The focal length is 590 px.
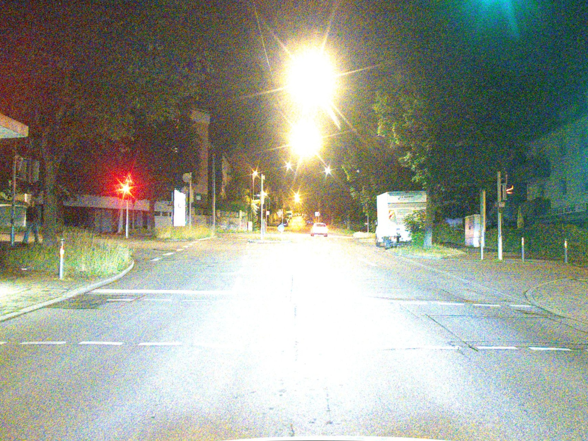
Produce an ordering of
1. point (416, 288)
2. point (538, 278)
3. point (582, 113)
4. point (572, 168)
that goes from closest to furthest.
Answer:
point (416, 288) < point (538, 278) < point (582, 113) < point (572, 168)

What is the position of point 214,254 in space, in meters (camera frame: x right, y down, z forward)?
(-3.36, 1.36, 25.22)

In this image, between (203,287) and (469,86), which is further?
(469,86)

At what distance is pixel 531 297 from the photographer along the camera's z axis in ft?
40.1

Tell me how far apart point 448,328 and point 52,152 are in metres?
14.5

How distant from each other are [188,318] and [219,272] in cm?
780

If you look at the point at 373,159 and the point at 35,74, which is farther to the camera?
the point at 373,159

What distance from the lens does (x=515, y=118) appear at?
1053 inches

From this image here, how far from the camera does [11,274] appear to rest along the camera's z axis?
49.0 ft

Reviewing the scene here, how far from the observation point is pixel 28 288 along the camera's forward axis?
477 inches

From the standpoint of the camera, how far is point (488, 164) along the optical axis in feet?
83.8

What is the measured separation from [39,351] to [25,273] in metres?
8.85

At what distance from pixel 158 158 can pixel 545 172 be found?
30.1m

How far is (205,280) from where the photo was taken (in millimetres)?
15203

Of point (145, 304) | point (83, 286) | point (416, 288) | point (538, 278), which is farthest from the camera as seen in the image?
point (538, 278)

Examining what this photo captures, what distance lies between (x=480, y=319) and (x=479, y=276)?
24.7 feet

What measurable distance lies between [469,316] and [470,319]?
164mm

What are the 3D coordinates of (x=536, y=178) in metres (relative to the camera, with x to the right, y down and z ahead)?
(18.76, -3.11, 45.38)

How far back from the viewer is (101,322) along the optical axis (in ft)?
29.7

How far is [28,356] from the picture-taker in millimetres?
6756

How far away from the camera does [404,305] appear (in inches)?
434

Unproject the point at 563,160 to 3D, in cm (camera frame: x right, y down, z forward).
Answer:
(1906, -403, 4144)

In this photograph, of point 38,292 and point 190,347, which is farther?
point 38,292
